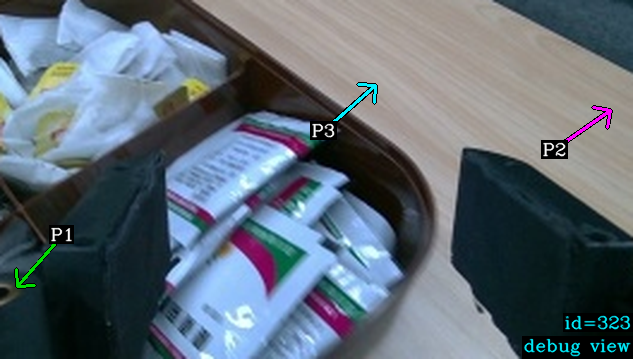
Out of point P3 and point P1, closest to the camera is point P1.
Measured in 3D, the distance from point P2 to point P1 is thirty-five centimetres.
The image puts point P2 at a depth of thirty-three centimetres.
